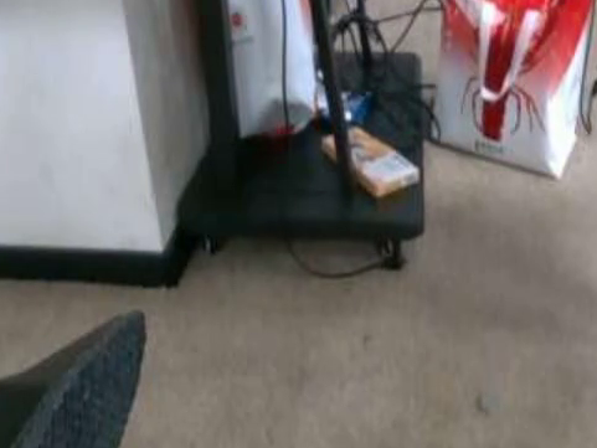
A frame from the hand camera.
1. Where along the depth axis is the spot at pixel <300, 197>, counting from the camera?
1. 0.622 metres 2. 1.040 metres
2
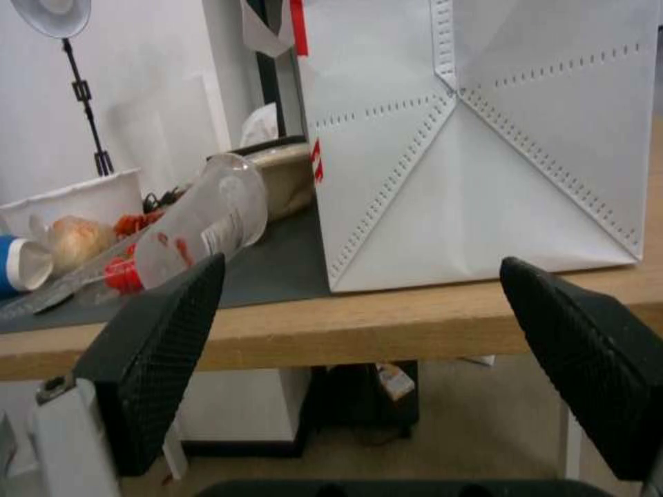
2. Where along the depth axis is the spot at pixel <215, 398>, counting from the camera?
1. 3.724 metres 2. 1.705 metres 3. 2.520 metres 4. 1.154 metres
4
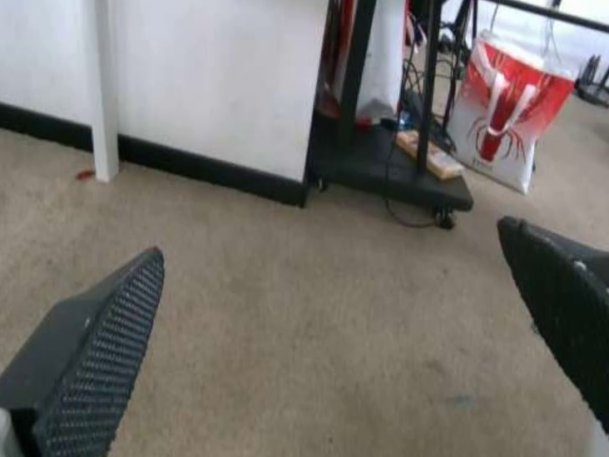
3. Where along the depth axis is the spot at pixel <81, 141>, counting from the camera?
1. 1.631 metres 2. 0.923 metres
2
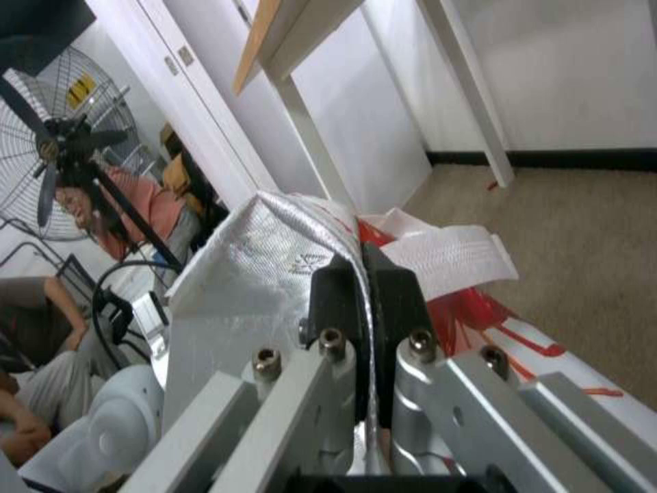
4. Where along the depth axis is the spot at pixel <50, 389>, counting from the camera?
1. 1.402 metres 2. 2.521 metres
1
